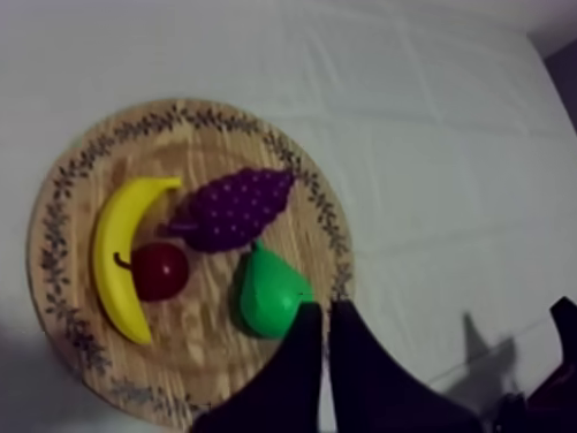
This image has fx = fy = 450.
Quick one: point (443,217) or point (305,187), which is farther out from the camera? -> point (443,217)
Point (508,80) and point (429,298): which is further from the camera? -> point (508,80)
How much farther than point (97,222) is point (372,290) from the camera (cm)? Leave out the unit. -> 12.9
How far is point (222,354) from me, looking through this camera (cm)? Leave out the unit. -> 39.7
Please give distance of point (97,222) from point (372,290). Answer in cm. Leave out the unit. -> 30.9
